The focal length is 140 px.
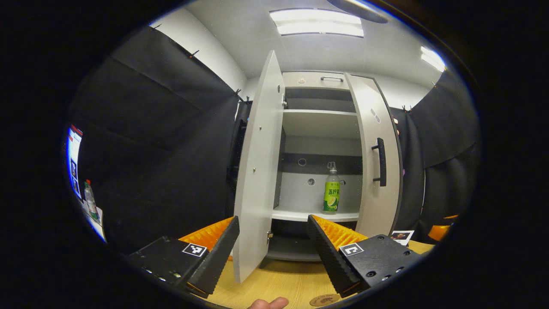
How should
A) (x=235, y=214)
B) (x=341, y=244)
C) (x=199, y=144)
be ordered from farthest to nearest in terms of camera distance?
(x=199, y=144)
(x=235, y=214)
(x=341, y=244)

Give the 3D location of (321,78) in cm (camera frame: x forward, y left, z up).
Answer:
(56.2, -22.1, 44.7)

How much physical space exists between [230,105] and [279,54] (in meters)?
1.30

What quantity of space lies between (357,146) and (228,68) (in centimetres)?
211.0

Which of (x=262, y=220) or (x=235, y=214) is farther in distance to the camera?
(x=262, y=220)

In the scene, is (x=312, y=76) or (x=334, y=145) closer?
(x=312, y=76)

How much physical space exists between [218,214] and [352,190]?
105.1cm

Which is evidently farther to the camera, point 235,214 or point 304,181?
point 304,181

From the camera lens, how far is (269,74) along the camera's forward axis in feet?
1.07

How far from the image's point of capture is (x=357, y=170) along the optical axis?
0.68 metres

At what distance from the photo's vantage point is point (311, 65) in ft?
5.69

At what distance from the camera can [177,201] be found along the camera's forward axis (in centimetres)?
65.7

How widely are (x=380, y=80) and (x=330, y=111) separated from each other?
1949mm

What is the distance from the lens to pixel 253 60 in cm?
170.8

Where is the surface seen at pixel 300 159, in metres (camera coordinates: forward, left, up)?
(0.752, -0.122, -0.010)

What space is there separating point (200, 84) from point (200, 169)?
2.351 feet

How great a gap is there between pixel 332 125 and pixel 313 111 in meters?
0.15

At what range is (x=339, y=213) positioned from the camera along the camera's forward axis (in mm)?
506

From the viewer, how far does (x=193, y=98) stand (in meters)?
0.75

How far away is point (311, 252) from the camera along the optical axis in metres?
0.47

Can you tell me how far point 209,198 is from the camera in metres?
0.95

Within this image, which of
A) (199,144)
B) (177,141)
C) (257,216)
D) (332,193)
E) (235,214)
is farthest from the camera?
(199,144)

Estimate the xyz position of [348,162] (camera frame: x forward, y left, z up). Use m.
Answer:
(0.703, -0.391, -0.029)
